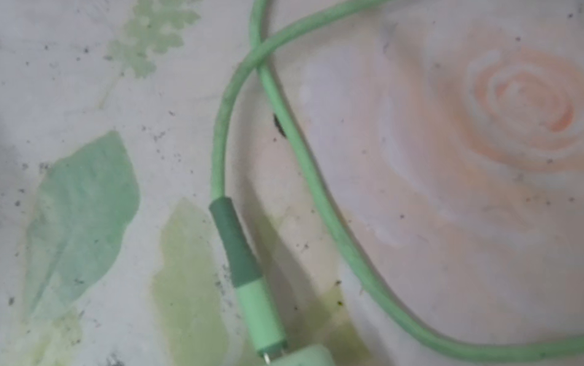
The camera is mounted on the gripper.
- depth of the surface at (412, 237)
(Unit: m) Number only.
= 0.112
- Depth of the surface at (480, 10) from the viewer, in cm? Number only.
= 13.6
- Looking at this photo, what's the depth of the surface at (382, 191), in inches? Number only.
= 4.6
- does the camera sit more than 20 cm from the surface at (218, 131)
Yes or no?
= No
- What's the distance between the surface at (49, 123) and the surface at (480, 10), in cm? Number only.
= 13.2
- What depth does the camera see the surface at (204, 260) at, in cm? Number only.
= 10.9
